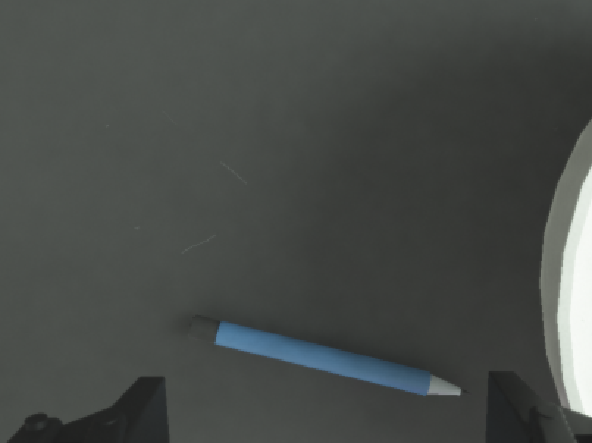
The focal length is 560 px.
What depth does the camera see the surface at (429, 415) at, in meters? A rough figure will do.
Around 0.22 m.

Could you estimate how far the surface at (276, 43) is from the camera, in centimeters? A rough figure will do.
About 21 cm.

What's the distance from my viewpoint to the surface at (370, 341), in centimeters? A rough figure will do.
Its depth is about 22 cm.

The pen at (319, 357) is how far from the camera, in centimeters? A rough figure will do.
Approximately 21 cm.

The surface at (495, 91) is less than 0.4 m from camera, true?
yes

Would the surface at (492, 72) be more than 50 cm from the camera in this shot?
no

